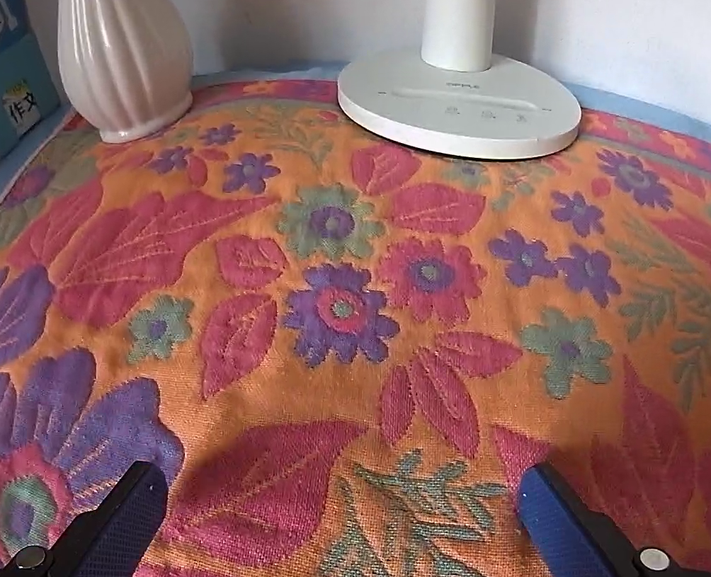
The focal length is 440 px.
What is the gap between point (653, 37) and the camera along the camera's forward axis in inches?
11.01

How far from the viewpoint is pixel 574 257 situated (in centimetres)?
16.7

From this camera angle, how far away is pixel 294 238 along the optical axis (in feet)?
0.580

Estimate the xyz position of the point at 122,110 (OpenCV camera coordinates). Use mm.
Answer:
(-151, -123, 242)

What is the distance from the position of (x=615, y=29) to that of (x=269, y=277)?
374 millimetres

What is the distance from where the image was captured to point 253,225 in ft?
0.603

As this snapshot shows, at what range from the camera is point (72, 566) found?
5.5cm

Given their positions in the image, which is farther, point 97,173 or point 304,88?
point 304,88

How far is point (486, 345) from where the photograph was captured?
14.0cm

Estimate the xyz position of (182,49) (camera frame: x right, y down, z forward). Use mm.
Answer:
(-115, -168, 250)

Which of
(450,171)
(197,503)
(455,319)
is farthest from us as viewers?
(450,171)

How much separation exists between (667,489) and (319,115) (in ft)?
0.836

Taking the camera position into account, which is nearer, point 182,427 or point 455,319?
point 182,427

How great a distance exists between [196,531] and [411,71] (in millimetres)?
283

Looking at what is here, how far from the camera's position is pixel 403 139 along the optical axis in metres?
0.220

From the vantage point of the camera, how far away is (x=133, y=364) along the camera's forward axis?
137mm

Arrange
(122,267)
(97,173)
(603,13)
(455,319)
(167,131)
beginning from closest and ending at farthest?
1. (455,319)
2. (122,267)
3. (97,173)
4. (167,131)
5. (603,13)

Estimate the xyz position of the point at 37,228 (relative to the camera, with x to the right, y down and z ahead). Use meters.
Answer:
(-0.177, -0.040, 0.196)

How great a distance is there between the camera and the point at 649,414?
11.8 centimetres

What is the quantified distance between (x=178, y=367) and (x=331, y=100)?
0.204m

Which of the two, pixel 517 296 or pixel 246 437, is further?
pixel 517 296

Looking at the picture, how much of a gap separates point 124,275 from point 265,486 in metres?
0.110

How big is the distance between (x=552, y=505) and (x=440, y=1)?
0.926ft
